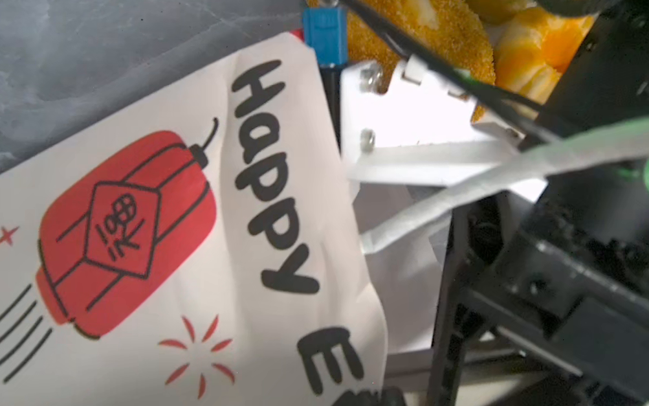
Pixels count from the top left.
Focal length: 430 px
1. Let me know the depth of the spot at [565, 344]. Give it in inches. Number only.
4.0
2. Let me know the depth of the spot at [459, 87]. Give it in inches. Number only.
4.9
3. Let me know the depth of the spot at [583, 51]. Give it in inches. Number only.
4.4
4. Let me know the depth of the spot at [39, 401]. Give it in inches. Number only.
6.1
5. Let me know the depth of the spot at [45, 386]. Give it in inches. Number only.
6.1
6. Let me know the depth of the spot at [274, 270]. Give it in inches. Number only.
5.1
